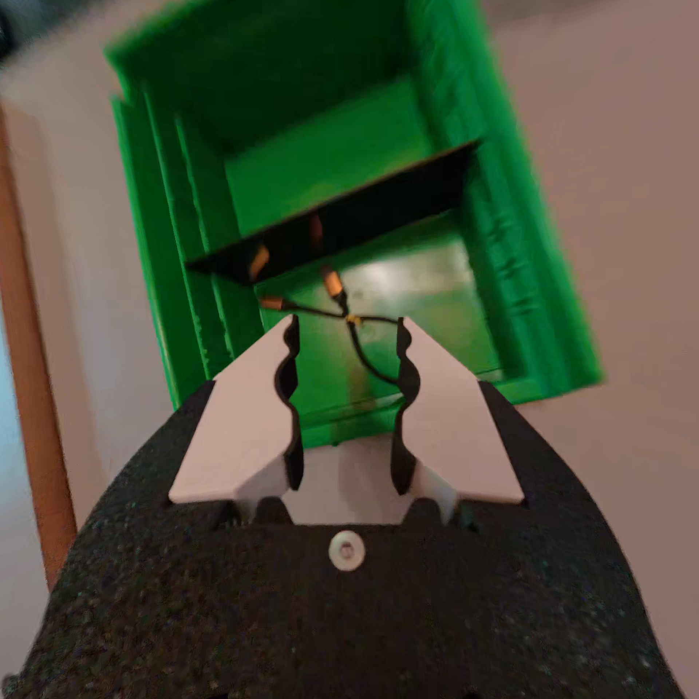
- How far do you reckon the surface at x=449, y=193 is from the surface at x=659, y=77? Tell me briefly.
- As the crow flies, the surface at x=449, y=193 to the surface at x=659, y=77 is 171 millimeters.
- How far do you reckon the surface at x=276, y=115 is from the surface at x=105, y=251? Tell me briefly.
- As the crow flies, the surface at x=276, y=115 to the surface at x=105, y=251 is 231 millimeters.
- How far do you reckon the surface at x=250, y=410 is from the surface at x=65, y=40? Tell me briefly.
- As the crow flies, the surface at x=250, y=410 to the surface at x=65, y=40 is 553 millimeters.
